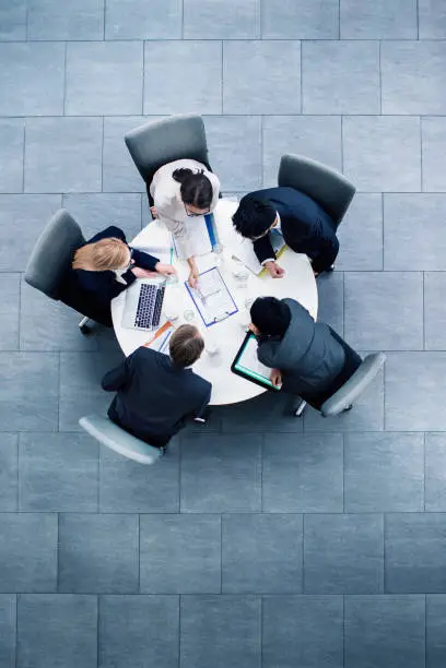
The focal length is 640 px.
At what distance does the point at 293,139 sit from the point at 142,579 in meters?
2.72

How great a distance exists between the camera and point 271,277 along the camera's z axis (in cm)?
304

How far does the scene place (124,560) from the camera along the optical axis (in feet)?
12.2

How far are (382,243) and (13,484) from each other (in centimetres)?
257

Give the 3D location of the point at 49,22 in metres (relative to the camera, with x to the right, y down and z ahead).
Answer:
(-1.04, -1.87, 3.85)

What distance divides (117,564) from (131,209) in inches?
81.8

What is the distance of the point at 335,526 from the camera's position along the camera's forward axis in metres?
3.69

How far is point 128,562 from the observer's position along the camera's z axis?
146 inches

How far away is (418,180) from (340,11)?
3.65 ft

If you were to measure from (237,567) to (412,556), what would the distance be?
1009 mm

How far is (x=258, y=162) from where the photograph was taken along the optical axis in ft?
12.5

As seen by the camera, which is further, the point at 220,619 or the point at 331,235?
the point at 220,619

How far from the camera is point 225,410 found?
372cm

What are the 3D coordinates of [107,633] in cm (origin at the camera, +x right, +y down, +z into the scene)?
(-66, 173, 370)

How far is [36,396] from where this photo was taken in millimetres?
3740

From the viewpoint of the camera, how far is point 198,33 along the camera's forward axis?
3.83 m

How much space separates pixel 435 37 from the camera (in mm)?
3836

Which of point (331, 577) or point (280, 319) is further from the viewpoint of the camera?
point (331, 577)

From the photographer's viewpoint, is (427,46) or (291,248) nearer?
(291,248)

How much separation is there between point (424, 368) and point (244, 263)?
1.38 metres

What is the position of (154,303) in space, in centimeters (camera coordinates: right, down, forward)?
(-32, -14, 303)
